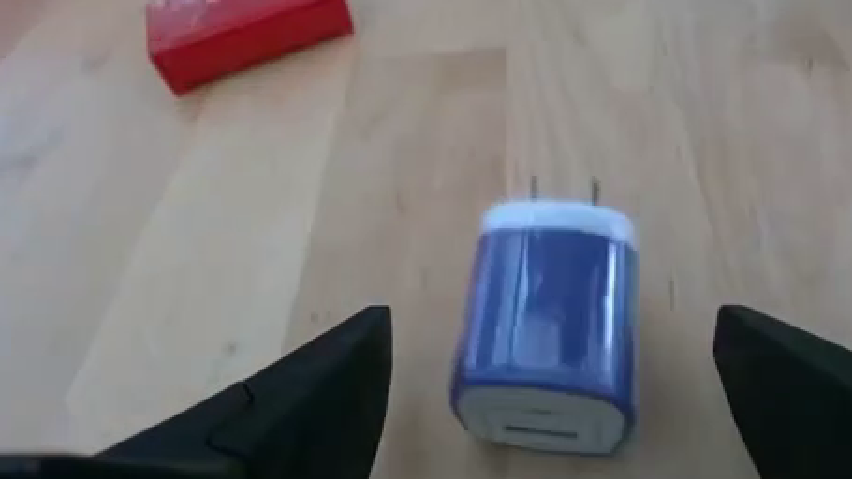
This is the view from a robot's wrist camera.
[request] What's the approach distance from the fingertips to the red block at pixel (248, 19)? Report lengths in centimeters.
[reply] 10.0
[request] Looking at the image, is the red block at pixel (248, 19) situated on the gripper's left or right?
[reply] left
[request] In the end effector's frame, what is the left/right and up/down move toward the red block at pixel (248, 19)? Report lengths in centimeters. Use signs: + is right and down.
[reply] (-8.7, -5.0)
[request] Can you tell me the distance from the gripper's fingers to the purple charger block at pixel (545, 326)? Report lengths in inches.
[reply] 0.8
